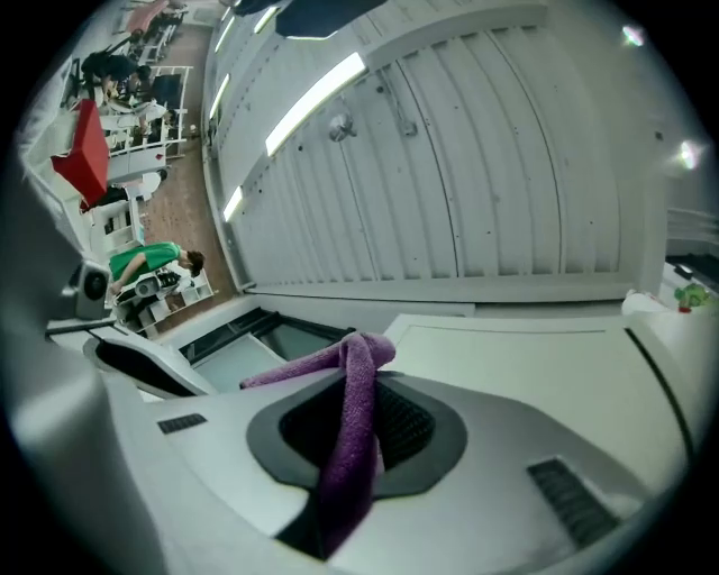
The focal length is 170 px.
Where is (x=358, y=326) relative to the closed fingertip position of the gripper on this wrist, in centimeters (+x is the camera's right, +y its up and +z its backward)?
(-1.5, -32.7, -141.5)

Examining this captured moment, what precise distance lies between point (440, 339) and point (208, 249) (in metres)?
4.610

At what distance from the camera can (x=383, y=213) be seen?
1.292 metres

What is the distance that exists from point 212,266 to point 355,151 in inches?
153.08

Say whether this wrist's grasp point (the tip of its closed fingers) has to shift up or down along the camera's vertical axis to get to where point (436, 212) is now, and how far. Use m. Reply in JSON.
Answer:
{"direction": "up", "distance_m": 0.553}

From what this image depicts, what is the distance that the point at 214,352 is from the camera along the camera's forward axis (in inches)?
69.91

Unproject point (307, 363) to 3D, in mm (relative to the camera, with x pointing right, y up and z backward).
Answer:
(-37, -54, -107)

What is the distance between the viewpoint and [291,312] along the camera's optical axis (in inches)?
88.83

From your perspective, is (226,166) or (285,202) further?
(226,166)

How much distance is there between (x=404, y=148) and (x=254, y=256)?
3.245m

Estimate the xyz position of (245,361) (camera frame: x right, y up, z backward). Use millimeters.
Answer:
(-1299, -856, -1587)

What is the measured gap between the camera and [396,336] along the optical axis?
0.738ft

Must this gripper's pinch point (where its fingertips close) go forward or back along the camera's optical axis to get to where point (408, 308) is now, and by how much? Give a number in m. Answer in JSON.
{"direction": "forward", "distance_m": 1.063}

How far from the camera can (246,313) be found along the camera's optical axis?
113.75 inches

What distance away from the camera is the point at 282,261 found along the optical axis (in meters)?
2.462

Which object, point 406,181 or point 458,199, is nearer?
point 458,199

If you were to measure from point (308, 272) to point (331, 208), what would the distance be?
932mm

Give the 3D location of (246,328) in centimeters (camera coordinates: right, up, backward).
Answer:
(-168.8, -64.4, -217.4)

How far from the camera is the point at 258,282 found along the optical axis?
10.999 feet

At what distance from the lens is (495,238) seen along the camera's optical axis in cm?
90.8

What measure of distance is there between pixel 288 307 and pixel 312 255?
0.857 meters

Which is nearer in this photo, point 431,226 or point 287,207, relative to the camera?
point 431,226

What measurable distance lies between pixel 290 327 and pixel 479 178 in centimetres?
257.8

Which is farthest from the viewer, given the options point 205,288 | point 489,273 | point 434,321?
point 205,288

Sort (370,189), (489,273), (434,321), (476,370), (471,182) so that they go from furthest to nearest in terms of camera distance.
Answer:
(370,189)
(489,273)
(471,182)
(434,321)
(476,370)

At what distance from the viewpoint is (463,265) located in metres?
1.095

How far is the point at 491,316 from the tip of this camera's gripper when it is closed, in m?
1.056
